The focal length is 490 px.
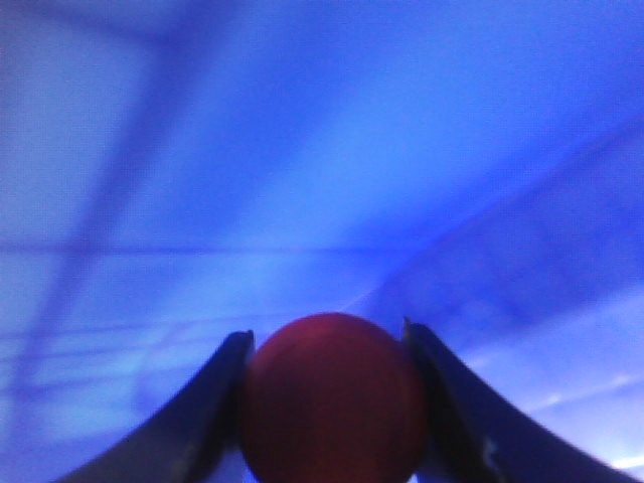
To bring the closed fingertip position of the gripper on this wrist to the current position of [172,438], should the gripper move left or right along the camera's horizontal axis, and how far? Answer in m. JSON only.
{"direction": "left", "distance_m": 0.023}

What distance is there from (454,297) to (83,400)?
16.7cm

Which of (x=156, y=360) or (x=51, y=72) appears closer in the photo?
(x=51, y=72)

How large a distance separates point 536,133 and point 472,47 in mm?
46

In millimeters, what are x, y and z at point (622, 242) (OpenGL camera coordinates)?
(81, -3, -136)

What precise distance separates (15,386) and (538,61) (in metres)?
0.22

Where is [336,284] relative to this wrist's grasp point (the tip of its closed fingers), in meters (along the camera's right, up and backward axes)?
(0.004, 0.010, -0.080)

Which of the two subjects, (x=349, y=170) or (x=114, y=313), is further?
(x=114, y=313)

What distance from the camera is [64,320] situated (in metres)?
0.16

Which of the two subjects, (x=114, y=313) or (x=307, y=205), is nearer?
(x=307, y=205)

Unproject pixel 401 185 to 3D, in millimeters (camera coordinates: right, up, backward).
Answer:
(21, 13, -137)

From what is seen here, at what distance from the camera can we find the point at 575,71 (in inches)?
4.35

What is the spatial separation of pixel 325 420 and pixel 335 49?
0.07m

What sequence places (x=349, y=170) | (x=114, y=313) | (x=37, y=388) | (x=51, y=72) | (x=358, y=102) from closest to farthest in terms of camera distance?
(x=51, y=72)
(x=358, y=102)
(x=349, y=170)
(x=114, y=313)
(x=37, y=388)

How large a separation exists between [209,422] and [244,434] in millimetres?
15

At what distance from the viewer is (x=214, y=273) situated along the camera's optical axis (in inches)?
6.18

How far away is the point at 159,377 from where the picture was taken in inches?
9.34

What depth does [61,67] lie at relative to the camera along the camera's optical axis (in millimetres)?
75

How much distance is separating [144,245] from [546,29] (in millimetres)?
105

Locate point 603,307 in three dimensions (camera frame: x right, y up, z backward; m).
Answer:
(0.077, -0.021, -0.139)

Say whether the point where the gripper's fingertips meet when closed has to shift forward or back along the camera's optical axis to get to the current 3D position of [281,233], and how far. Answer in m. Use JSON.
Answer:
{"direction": "forward", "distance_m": 0.027}

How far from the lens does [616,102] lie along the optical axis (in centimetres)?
12.7

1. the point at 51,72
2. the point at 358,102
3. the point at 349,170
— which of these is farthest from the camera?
the point at 349,170

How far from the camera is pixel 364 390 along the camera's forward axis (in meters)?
0.09

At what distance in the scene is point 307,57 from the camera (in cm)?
8.6

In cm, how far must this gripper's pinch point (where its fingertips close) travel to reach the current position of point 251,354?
2.1

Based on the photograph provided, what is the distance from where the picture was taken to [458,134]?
121 mm
